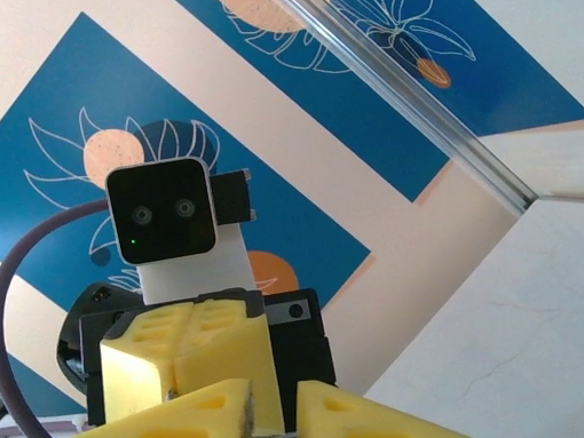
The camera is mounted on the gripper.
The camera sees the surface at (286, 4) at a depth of 732 mm.
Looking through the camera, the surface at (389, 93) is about 751 mm away.
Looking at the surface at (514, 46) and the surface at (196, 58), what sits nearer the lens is the surface at (514, 46).
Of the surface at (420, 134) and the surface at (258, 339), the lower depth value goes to the surface at (258, 339).
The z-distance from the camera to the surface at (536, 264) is 620 mm.
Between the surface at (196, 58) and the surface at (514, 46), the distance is 465 mm.
